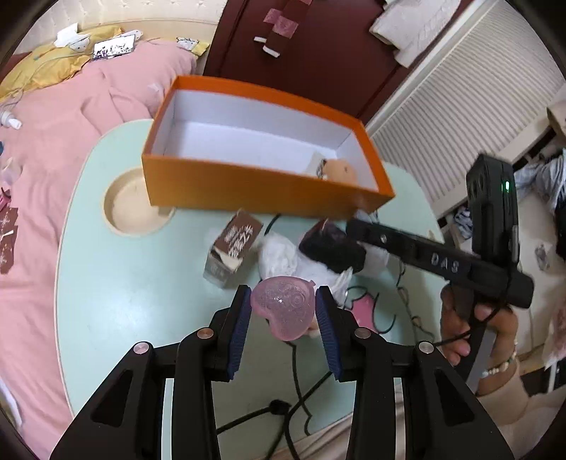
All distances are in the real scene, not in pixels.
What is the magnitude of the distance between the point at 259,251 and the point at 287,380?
119 millimetres

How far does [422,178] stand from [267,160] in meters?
0.701

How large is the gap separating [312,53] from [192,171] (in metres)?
0.848

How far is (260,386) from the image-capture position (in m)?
0.146

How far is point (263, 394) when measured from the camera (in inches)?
5.65

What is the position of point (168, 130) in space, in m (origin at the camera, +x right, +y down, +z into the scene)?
(-0.124, -0.117, 0.194)

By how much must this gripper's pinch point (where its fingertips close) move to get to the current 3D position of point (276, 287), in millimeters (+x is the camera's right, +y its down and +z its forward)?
(-3, -6, -5)

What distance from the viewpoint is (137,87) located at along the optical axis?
1.063 feet

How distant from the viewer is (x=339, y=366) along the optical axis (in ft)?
0.212

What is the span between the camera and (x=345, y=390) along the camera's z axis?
0.168 m

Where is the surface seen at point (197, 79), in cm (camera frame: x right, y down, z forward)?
(-8.7, -16.5, 17.0)

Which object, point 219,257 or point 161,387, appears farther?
point 219,257

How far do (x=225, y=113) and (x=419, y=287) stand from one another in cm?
35.2

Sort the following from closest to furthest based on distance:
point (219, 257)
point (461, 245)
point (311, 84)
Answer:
point (219, 257), point (461, 245), point (311, 84)

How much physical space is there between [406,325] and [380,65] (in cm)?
97.1

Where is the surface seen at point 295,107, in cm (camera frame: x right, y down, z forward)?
(1.6, -15.5, 22.7)

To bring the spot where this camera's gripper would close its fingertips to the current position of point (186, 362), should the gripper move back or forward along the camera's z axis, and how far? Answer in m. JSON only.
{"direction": "back", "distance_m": 0.073}

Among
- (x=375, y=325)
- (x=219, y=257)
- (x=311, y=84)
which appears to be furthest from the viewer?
(x=311, y=84)

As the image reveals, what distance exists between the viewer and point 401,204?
33.9 centimetres

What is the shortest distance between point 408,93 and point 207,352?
1.110 meters

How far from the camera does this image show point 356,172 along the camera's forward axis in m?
0.262

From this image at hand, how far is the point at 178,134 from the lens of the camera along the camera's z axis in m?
0.212

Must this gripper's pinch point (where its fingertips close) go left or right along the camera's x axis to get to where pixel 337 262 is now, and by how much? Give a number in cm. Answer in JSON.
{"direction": "right", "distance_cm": 4.9}

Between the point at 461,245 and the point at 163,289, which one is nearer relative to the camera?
the point at 163,289

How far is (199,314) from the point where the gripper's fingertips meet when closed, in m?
0.073

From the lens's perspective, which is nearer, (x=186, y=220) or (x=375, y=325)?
(x=186, y=220)

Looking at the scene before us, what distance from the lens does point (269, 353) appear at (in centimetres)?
16.2
